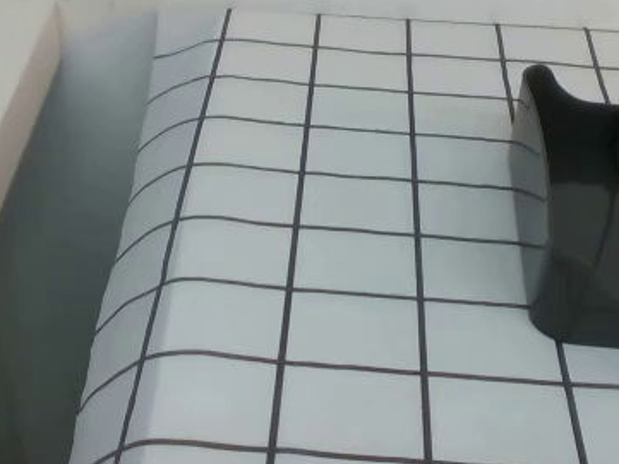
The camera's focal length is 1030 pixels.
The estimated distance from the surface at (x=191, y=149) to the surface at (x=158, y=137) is 1.8 centimetres.
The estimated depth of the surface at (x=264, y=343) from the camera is 37.4 centimetres.
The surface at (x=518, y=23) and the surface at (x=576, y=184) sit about 14.9 centimetres from each other.
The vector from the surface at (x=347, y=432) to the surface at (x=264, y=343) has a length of 5.0 centimetres.
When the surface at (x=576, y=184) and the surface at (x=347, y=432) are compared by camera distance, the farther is the surface at (x=576, y=184).
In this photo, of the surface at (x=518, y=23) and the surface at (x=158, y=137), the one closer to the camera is the surface at (x=158, y=137).
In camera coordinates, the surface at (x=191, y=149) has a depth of 46.8 centimetres.
